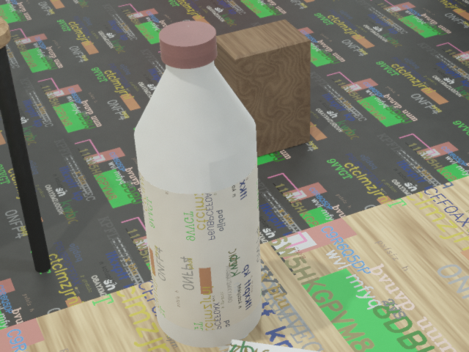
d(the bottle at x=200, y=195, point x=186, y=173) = 1.6 centimeters
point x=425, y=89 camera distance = 206.7 centimeters
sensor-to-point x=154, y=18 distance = 242.7 centimeters
